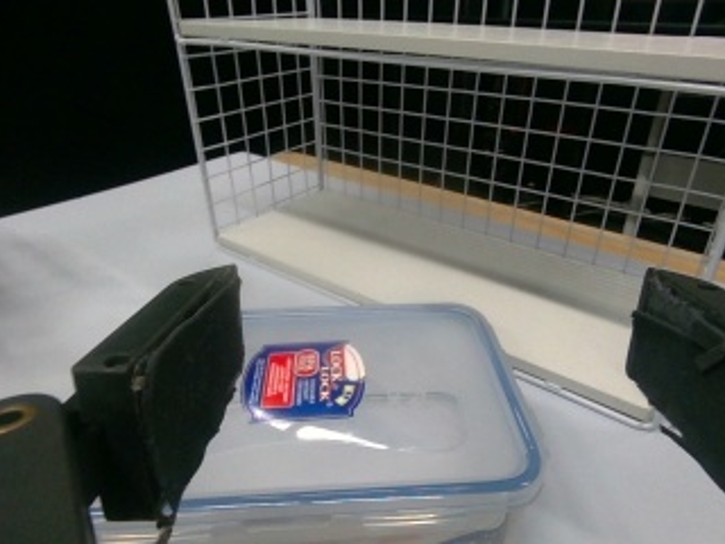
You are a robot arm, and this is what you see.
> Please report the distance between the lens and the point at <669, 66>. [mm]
225 millimeters
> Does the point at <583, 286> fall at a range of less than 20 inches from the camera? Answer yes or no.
Yes
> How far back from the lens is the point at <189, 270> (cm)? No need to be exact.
45 centimeters
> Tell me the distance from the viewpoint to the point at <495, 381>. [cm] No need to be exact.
22 centimeters
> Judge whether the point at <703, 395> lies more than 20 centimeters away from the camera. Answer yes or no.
No
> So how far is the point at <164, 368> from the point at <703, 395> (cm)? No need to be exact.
8 centimeters
